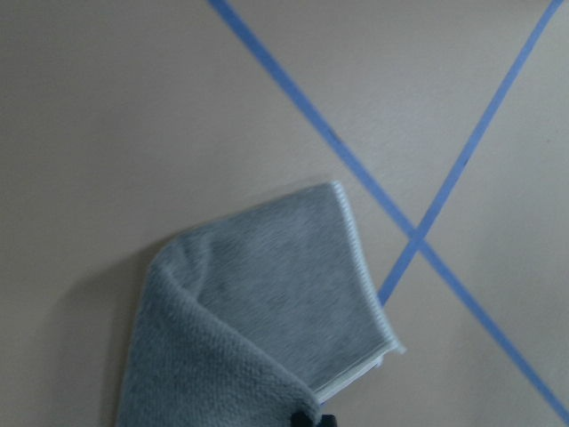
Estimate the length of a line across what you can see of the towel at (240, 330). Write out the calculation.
Actual span ~ 15.1 cm
Opposite edges: (126, 371), (371, 284)
Span in the image = sqrt((371 - 126)**2 + (371 - 284)**2) = 260 px
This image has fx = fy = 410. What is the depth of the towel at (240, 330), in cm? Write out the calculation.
Depth = focal length * actual span / span in the image = 410 * 15.1 / 260 = 23.8 cm
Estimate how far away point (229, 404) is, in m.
0.19
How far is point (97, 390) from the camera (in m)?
0.19
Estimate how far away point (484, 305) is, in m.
0.32
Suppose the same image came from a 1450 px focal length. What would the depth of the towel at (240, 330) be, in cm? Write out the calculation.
Depth = focal length * actual span / span in the image = 1450 * 15.1 / 260 = 84.2 cm
